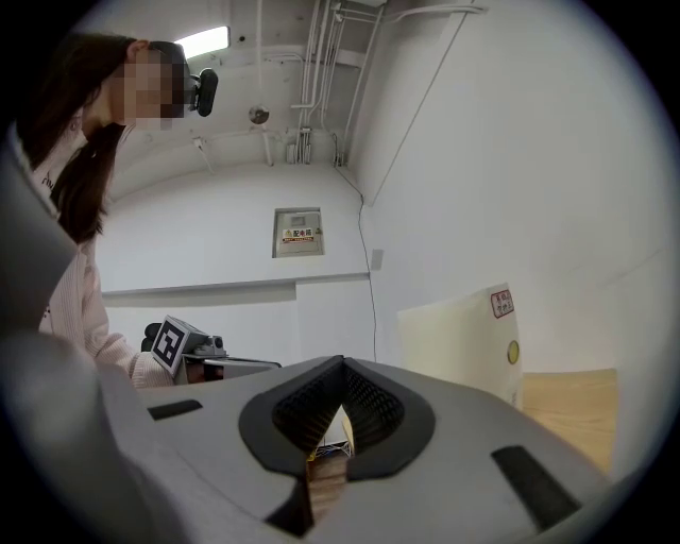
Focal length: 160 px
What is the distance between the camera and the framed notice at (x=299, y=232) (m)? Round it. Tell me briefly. From the lens, the framed notice at (x=299, y=232) is about 1.44 m away.
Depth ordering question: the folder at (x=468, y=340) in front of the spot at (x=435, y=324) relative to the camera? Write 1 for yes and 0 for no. 1
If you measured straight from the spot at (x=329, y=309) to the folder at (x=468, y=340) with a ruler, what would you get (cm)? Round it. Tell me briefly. Between the spot at (x=329, y=309) and the folder at (x=468, y=340), the distance is 112 cm.
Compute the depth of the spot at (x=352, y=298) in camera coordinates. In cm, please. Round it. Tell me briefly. Seen from the camera, the spot at (x=352, y=298) lies at a depth of 131 cm.
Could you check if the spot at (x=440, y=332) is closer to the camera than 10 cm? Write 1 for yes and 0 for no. 0
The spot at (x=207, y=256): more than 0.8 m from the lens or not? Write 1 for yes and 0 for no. 1
